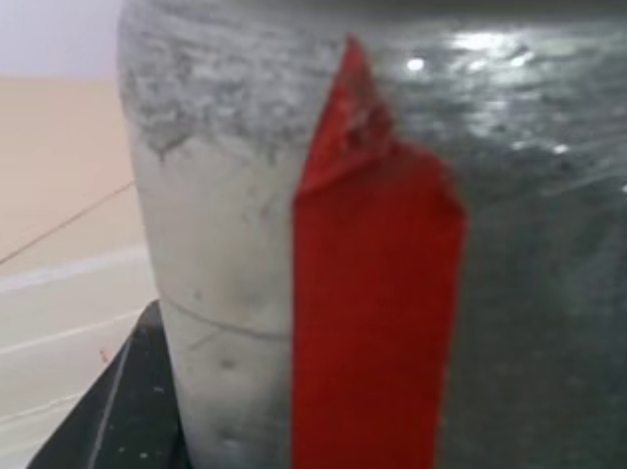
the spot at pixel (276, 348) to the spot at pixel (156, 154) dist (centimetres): 1.7
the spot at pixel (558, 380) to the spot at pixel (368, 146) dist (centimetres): 2.1
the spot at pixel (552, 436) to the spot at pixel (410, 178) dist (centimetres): 2.1
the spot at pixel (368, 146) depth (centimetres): 5.4
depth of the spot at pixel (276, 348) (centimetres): 5.8
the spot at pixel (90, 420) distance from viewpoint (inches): 2.7
